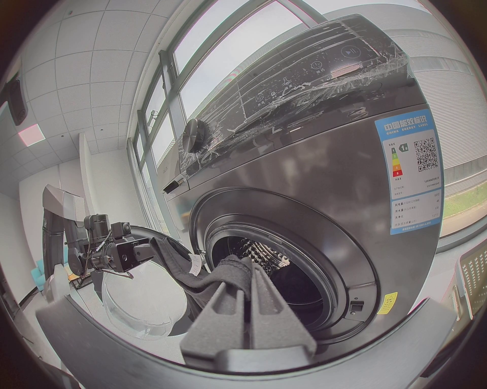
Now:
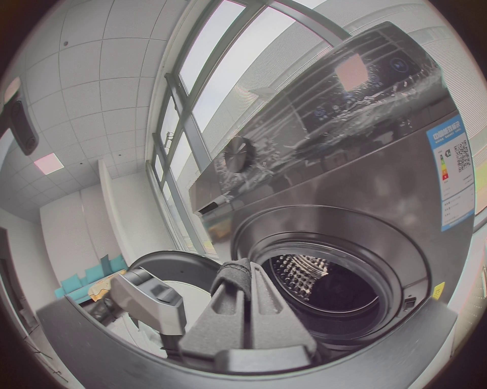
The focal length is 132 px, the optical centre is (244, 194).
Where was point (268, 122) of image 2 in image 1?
[219, 107]
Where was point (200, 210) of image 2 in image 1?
[164, 189]
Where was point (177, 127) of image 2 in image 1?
[163, 106]
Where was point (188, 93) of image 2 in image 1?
[178, 73]
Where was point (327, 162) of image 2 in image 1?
[261, 146]
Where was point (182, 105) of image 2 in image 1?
[170, 84]
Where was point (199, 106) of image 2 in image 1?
[187, 87]
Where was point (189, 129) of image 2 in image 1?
[173, 110]
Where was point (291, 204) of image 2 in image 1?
[232, 185]
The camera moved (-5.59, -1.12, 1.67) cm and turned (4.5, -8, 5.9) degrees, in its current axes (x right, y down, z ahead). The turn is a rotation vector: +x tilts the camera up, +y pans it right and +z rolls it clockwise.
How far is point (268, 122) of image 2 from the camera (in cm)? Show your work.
Match in image 1: (219, 107)
Lens distortion: too large to triangulate
Estimated depth ≈ 16.5 cm
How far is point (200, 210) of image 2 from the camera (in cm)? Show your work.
Match in image 1: (164, 189)
Lens distortion: too large to triangulate
Estimated depth ≈ 37.2 cm
